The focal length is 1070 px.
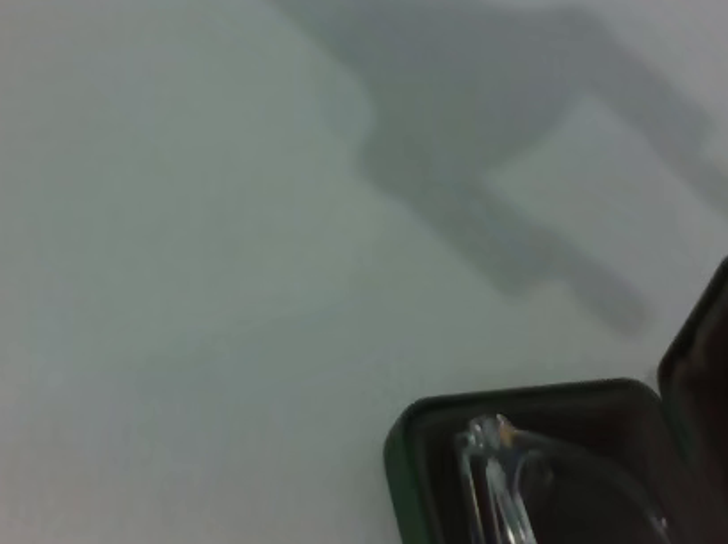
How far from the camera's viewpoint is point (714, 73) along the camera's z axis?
0.343 m

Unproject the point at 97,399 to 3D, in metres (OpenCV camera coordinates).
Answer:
(-0.057, 0.027, 0.228)

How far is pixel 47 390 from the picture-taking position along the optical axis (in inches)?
8.90

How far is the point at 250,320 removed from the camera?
24.9 centimetres

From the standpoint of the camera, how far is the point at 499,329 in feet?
0.880

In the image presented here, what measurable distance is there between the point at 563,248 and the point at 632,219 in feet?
0.084

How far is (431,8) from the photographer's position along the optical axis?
1.057ft

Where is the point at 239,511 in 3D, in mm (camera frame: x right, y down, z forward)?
(-26, 50, 225)

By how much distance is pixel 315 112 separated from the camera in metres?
0.291

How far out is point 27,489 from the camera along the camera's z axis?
8.44 inches

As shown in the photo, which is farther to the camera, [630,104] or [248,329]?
[630,104]

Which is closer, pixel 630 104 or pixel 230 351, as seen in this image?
pixel 230 351

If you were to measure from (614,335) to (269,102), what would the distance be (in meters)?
0.109

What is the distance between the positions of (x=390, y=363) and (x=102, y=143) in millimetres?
90

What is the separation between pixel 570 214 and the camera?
295 mm

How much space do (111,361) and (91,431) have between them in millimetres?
17

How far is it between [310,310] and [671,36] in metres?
0.164

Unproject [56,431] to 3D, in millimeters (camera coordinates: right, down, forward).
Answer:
(-64, 33, 222)

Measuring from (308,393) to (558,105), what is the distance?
0.411ft

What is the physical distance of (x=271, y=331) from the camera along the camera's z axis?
0.249 meters
